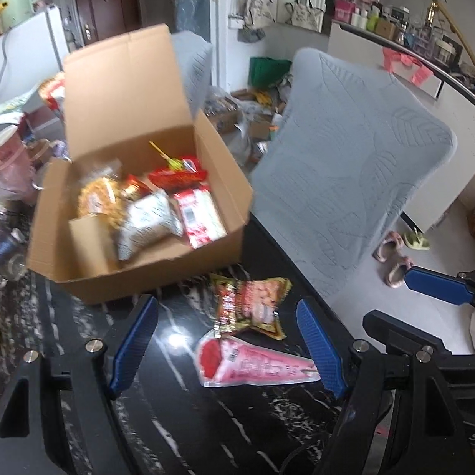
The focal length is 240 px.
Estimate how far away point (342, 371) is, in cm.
6.1
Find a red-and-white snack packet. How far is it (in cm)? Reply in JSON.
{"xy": [203, 226], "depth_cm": 35.0}
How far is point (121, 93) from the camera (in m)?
0.34
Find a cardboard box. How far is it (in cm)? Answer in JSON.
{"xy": [124, 91], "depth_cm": 33.8}
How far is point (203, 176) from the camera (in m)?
0.38
